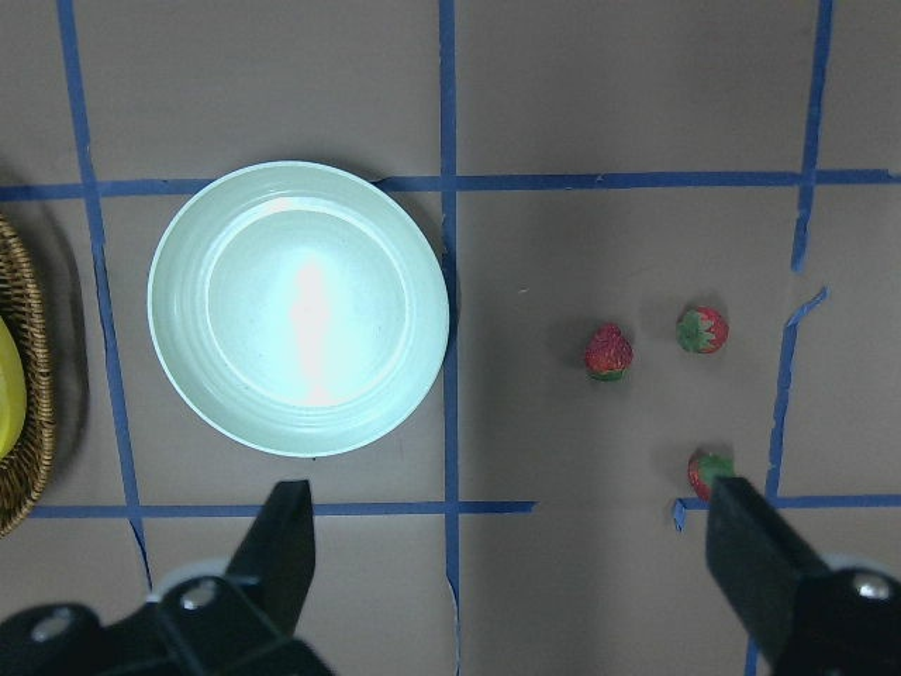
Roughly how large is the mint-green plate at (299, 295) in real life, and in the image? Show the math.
Physical span ~ 19.8 cm
Opposite edges: (189, 201), (405, 417)
Span in the image = sqrt((405 - 189)**2 + (417 - 201)**2) = 305 px
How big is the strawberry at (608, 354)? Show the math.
Physical span ~ 3.6 cm
Opposite edges: (597, 378), (620, 331)
Span in the image = sqrt((620 - 597)**2 + (378 - 331)**2) = 52 px
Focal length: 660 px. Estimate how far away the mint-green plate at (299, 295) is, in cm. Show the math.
Depth = focal length * physical span / span in the image = 660 * 19.8 / 305 = 42.8 cm
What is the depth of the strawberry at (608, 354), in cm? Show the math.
Depth = focal length * physical span / span in the image = 660 * 3.6 / 52 = 45.7 cm
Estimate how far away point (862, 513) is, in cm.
49.6
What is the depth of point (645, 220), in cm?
44.3
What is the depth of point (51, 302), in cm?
45.3
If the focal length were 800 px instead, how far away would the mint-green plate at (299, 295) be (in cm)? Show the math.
Depth = focal length * physical span / span in the image = 800 * 19.8 / 305 = 51.9 cm
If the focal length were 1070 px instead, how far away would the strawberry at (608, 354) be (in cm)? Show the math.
Depth = focal length * physical span / span in the image = 1070 * 3.6 / 52 = 74.1 cm
